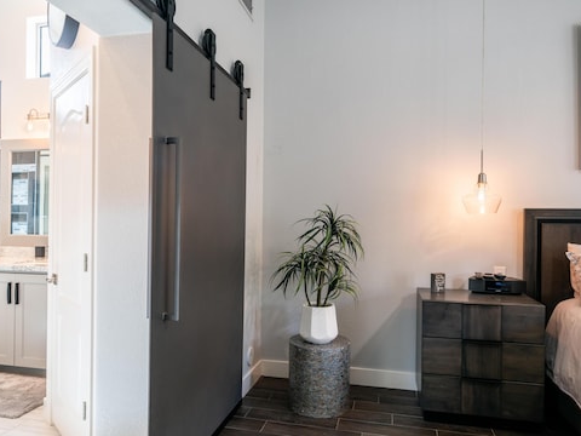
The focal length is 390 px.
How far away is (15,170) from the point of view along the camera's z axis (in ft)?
12.4

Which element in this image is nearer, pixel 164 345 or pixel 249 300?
pixel 164 345

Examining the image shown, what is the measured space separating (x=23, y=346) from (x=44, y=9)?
10.4ft

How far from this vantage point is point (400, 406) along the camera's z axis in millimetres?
2706

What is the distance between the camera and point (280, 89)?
10.7 feet

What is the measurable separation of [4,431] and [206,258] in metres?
1.73

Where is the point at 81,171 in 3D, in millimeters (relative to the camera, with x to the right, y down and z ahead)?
(-1068, -239, 2003)

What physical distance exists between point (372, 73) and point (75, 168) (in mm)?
2249

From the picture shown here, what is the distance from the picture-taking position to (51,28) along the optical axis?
6.99 ft

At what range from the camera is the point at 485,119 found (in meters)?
2.93

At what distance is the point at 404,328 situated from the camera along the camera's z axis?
304 centimetres

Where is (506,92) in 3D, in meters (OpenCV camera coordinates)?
(1.62, -0.94, 2.89)

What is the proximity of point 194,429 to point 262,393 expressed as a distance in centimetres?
95

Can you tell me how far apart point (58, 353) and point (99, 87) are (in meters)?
1.52

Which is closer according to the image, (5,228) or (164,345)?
(164,345)

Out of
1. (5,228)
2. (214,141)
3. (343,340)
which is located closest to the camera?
(214,141)

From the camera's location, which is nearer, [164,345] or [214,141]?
[164,345]

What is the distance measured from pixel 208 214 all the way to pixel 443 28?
2339 millimetres

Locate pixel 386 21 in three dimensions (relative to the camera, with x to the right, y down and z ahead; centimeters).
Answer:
(76, -156, 307)

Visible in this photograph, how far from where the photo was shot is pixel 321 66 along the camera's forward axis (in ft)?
10.4

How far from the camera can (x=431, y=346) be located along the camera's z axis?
2.47m

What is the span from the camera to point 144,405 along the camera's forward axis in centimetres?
173

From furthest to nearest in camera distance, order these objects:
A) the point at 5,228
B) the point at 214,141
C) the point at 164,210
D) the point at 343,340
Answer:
the point at 5,228
the point at 343,340
the point at 214,141
the point at 164,210
